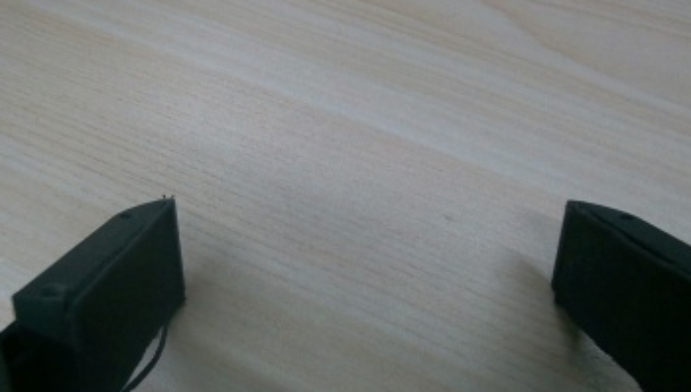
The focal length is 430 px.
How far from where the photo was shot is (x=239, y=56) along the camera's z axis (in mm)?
137

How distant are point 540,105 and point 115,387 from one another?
0.13m

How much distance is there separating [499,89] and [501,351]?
0.08 metres

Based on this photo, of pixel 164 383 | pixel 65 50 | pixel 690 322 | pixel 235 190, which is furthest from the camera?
pixel 65 50

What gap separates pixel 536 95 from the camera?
0.442ft

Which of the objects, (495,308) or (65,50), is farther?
(65,50)

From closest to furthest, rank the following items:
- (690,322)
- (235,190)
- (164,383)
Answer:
1. (690,322)
2. (164,383)
3. (235,190)

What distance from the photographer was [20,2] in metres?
0.14

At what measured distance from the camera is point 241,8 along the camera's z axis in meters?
0.15

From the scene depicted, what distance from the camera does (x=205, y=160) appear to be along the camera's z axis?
118 millimetres

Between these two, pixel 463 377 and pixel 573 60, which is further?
pixel 573 60

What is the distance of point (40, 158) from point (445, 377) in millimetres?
121

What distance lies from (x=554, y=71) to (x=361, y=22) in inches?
2.57

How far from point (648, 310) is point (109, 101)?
0.14m

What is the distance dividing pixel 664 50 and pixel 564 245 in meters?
0.10

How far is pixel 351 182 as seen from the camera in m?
0.12

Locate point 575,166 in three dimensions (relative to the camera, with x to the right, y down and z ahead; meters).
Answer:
(0.065, -0.008, 0.123)

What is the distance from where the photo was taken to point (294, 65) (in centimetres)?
13.6

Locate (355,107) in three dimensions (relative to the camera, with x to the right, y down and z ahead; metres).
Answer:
(0.003, -0.027, 0.129)

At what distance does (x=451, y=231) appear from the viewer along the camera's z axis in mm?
112

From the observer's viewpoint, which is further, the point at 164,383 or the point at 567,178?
the point at 567,178

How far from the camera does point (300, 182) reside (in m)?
0.12

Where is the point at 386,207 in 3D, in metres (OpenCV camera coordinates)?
(0.011, 0.003, 0.114)
